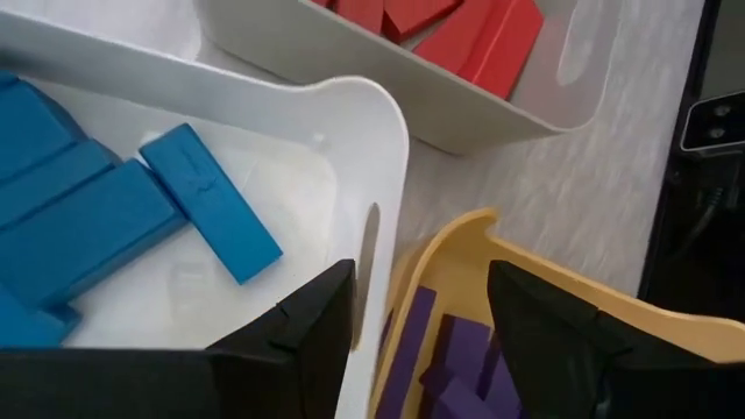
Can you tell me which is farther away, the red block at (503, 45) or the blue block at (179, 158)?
the red block
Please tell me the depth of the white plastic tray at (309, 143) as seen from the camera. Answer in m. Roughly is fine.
0.20 meters
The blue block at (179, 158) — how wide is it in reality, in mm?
24 millimeters
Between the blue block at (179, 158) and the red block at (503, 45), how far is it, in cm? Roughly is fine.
18 centimeters
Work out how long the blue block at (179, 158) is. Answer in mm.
76 millimeters
